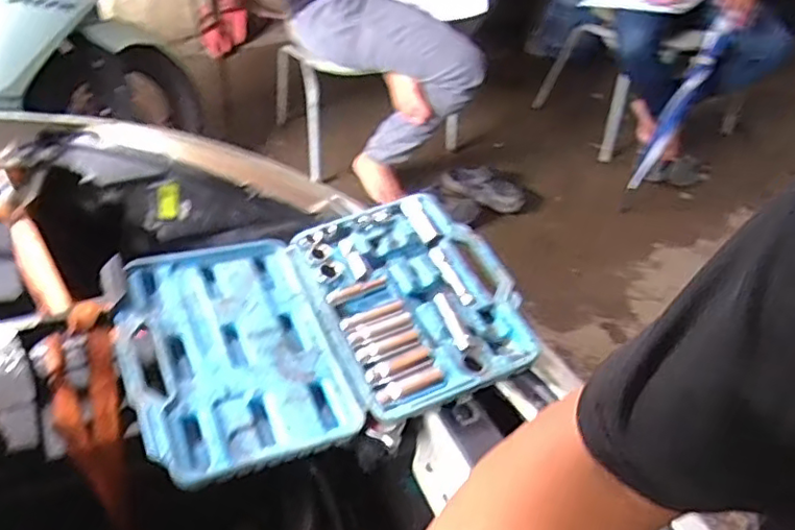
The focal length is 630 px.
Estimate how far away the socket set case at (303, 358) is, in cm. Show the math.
Edges: (124, 393), (510, 273)
Physical size: about 40.5 cm
Size in the image = sqrt((510 - 124)^2 + (393 - 273)^2) = 404 px
Distance from the camera = focal length * physical size / size in the image = 630 * 40.5 / 404 = 63.2 cm
